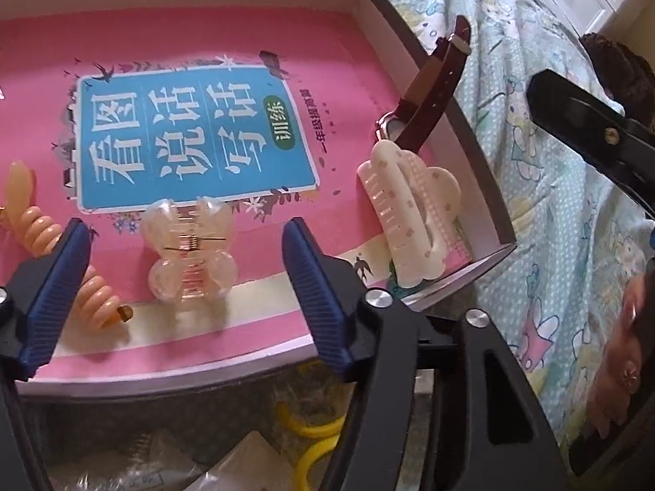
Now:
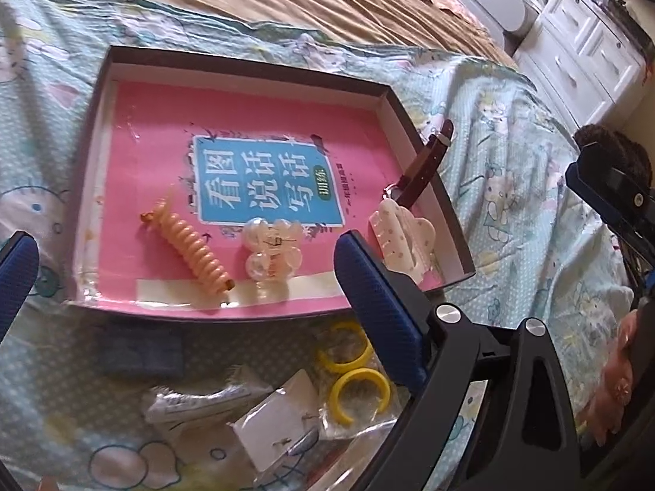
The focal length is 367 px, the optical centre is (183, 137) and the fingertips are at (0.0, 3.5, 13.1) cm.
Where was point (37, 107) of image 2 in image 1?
out of view
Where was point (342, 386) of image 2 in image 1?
[314, 459]
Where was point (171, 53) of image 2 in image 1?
out of view
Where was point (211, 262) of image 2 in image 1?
[88, 283]
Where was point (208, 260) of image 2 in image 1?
[83, 281]
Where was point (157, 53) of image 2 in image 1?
out of view
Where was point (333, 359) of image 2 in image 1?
[304, 419]
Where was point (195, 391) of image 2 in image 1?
[79, 477]
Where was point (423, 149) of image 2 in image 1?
[428, 61]
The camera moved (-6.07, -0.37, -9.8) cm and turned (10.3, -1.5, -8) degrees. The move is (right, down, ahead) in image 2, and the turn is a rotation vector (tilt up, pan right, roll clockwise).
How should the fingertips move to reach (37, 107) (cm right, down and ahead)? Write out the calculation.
Match in image 1: out of view, so can't triangulate
Depth ≈ 28.5 cm
Right of the camera ≈ -12.1 cm
Down from the camera ≈ -2.5 cm
From the fingertips = (right, down, depth) - fingertips = (-12.1, -2.5, 28.5) - (0.0, 3.5, 13.1) = (-12.1, -6.0, 15.4) cm
If I closed now, would that point be between the fingertips? no
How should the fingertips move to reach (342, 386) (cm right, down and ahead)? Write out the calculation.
Match in image 1: (314, 459)
Lens distortion: too large to triangulate
Depth ≈ 16.1 cm
Right of the camera ≈ 9.2 cm
Down from the camera ≈ 14.4 cm
From the fingertips = (right, down, depth) - fingertips = (9.2, 14.4, 16.1) - (0.0, 3.5, 13.1) = (9.2, 10.9, 3.0) cm
If I closed now, would that point be between the fingertips? no
